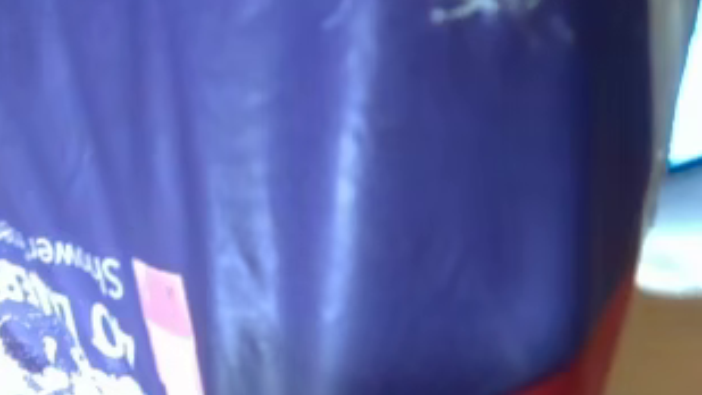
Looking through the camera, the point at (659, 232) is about 209 mm away.
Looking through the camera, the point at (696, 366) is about 256 mm away.
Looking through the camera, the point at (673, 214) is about 205 mm away.
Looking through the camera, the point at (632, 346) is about 275 mm away.
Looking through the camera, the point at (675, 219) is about 205 mm away.
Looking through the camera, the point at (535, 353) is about 59 mm away.
